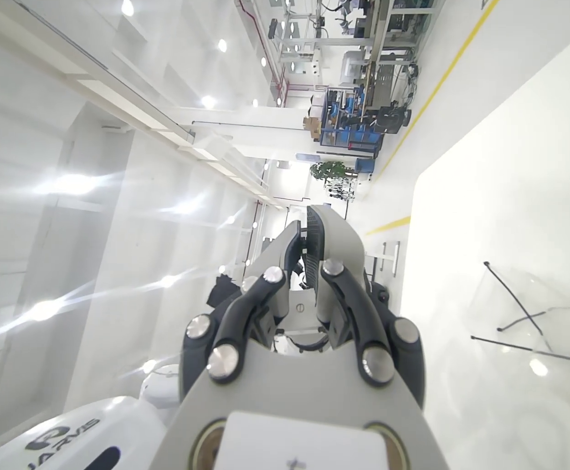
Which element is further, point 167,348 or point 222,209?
point 222,209

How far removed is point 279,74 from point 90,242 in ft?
21.17

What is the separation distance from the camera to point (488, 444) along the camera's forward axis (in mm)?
245

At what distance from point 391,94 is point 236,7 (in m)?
4.97

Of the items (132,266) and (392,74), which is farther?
(132,266)

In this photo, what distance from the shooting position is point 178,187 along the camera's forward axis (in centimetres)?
518.1

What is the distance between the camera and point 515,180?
0.835ft

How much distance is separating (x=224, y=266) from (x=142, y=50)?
18.133 ft

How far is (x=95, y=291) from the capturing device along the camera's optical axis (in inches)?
158.49

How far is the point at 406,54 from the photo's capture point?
290.5 centimetres

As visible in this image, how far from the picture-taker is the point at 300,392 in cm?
5.8

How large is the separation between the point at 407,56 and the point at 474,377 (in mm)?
4411

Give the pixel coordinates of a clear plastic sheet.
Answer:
(508, 284)

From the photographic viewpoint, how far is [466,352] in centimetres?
30.4

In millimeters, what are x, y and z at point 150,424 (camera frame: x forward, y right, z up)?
(371, -211, -300)

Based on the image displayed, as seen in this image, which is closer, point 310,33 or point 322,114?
point 310,33

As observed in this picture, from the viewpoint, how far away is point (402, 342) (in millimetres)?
66

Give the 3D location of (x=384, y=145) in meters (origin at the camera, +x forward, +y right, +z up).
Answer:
(4.311, 2.297, 2.060)
